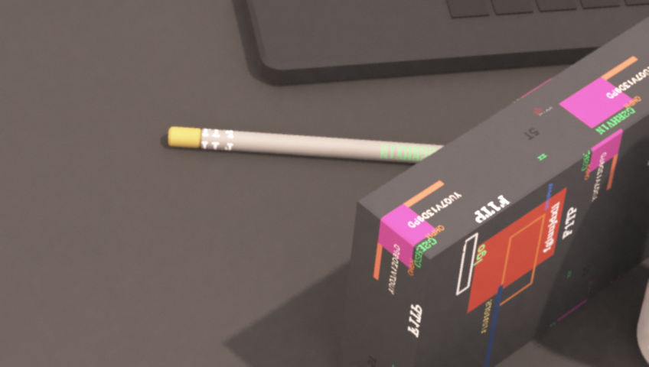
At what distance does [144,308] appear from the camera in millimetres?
946

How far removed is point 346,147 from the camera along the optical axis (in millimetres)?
1004

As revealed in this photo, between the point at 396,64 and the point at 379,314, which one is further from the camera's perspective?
the point at 396,64

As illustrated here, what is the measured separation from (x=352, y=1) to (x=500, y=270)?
203mm

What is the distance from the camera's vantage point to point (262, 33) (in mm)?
1041

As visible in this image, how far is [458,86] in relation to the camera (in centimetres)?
104.4

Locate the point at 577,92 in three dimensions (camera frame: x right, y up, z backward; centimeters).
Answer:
(9.1, 3.3, -91.0)

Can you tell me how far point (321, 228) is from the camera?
3.220ft

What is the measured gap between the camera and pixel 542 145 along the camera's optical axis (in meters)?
0.890

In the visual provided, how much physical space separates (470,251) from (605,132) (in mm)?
71

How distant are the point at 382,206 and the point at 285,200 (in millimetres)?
133

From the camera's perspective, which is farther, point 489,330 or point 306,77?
point 306,77

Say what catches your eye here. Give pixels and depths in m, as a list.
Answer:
- pen (300,144): 1.004 m

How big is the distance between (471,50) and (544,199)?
0.557 ft

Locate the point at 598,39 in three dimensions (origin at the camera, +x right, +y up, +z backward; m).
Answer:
(0.114, 0.060, -1.053)

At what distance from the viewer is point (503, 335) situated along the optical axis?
927 millimetres

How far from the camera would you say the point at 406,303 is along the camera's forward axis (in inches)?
34.36
